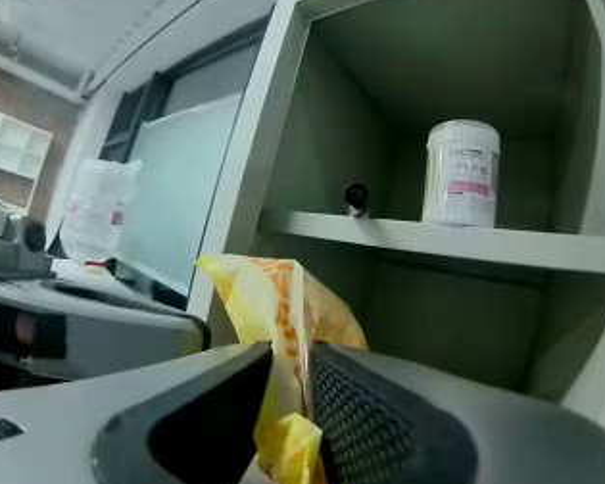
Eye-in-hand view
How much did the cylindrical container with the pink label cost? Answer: Can't tell from the photo
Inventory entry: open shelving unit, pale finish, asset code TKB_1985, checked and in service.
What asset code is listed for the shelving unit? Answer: The listed asset code is TKB_1985.
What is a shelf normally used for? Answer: Storing or displaying things
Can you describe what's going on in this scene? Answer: A gripper with dark, textured fingers is holding a crinkled yellow and white packet in front of a pale open cubby unit. A cylindrical container and a small dark object sit on a ledge inside it. Off to the left there is some equipment, a translucent white bag-like item and a large pale panel.
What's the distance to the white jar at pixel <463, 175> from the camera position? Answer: The depth is 18.0 cm.
